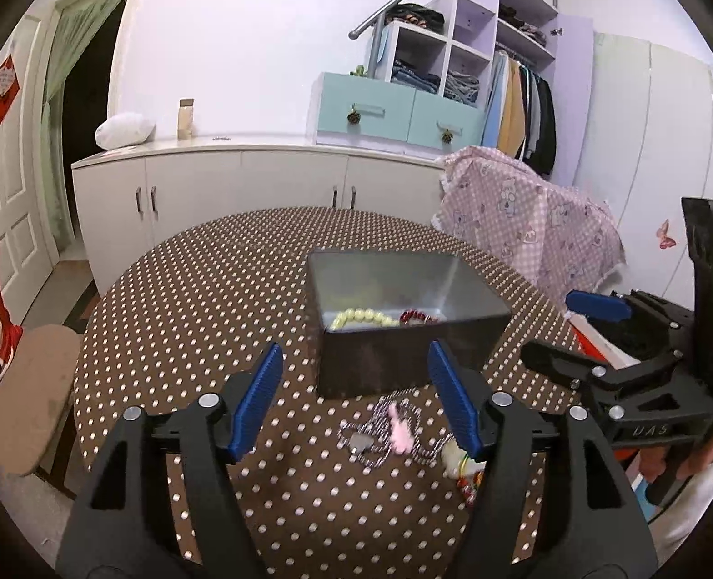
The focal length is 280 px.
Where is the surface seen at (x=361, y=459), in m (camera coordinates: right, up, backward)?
(0.003, -0.102, -0.147)

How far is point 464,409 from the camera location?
0.075 meters

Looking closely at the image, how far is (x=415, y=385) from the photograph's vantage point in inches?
7.80

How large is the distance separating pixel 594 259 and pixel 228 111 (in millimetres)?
1755

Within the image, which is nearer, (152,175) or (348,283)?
(348,283)

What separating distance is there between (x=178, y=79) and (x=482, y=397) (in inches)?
62.21

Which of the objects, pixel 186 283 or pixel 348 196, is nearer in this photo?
pixel 186 283

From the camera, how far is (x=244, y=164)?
2.732 ft

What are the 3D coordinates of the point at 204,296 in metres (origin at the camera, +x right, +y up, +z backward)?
(-0.148, -0.009, -0.248)

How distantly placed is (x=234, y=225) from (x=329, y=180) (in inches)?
24.96

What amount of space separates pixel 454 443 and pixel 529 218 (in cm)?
80.7

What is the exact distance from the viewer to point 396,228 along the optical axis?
0.469 m

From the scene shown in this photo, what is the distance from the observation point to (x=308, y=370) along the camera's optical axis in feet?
0.664

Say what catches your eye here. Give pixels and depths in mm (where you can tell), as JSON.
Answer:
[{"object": "pink charm", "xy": [399, 431], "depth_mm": 160}, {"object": "pale bead bracelet", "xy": [363, 318]}, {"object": "dark metal tin", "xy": [399, 356], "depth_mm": 171}, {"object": "red bead bracelet", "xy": [415, 316]}]

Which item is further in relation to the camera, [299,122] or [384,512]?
[299,122]

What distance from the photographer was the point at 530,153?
1.073 meters

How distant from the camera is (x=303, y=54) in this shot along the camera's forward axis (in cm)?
96.4

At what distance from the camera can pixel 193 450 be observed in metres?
0.052
